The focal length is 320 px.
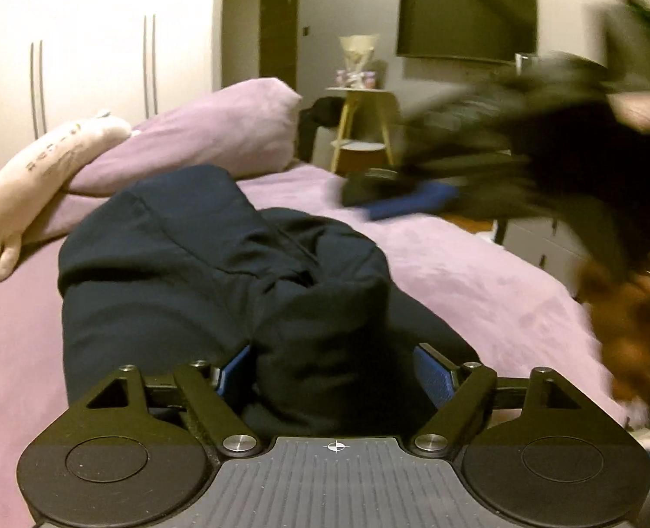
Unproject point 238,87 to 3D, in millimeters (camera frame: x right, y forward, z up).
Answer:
(-233, 762, 472)

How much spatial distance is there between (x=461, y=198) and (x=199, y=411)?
122 millimetres

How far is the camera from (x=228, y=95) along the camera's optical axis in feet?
2.429

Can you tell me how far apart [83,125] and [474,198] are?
87.6 cm

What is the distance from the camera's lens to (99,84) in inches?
58.62

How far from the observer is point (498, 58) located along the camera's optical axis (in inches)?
51.67

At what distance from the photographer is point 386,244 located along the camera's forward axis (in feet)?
1.603

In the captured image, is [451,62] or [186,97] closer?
[451,62]

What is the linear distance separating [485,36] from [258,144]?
60.40 inches

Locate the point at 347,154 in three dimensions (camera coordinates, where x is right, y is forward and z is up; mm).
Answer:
(155, 2216, 774)

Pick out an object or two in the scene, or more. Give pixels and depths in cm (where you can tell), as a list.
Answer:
- purple bed cover (486,287): 39.4 cm
- small side table (358,146): 213.0 cm
- dark navy garment (195,261)
- purple pillow (204,131): 67.5 cm
- long pale plush toy (43,157)

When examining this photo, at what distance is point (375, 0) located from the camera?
5.984ft

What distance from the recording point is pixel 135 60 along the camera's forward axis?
155.5 cm

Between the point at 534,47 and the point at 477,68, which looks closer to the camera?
the point at 534,47

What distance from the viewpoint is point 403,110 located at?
2.067 meters

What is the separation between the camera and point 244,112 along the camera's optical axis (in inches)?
28.09

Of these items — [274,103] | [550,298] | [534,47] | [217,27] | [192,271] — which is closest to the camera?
[192,271]

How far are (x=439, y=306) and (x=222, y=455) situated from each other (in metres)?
0.342
